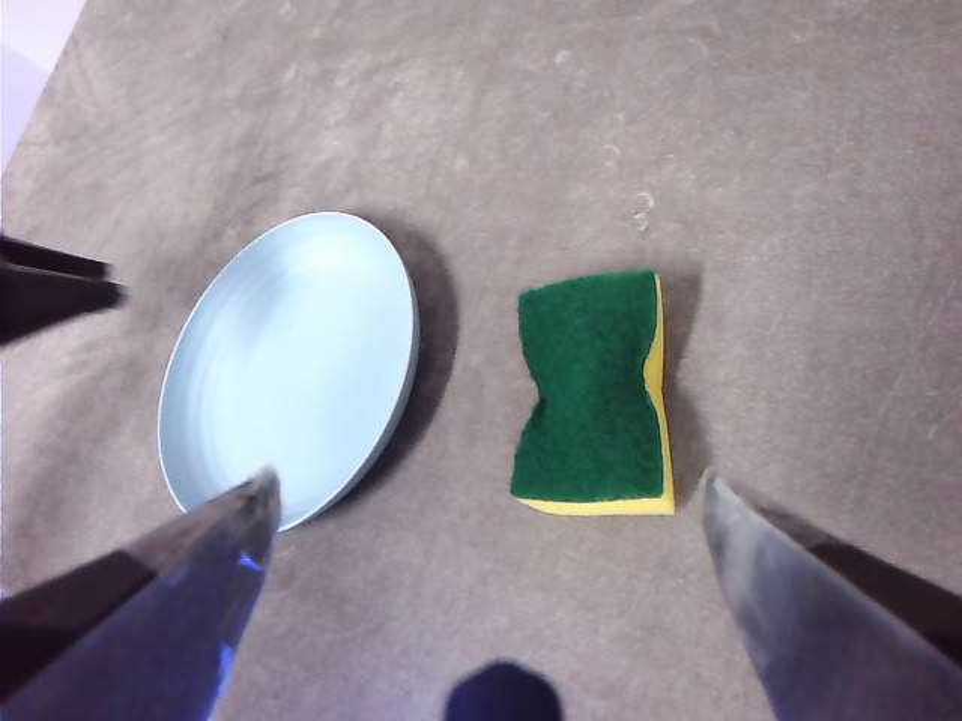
Prompt: If the plate at [289, 376] stays put, which way does the sponge at [592, 457] go to reach it, right or left?
1. right
2. left
Response: 2

Prompt: Suppose the plate at [289, 376] doesn't move. Would the sponge at [592, 457] have to travel farther from the camera or closer to the camera to reach it?
1. farther
2. closer
Response: 1

